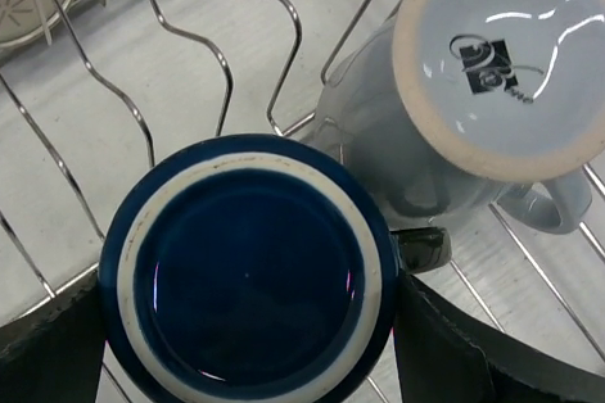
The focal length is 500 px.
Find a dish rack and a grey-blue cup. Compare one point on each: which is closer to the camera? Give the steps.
Dish rack: at (217, 40), depth ≈ 25.2 cm
Grey-blue cup: at (497, 84), depth ≈ 13.0 cm
Comparison: 13.0 < 25.2
Closer to the camera: grey-blue cup
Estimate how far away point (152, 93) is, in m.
0.249
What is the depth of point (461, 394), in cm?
9.4
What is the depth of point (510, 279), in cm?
24.7
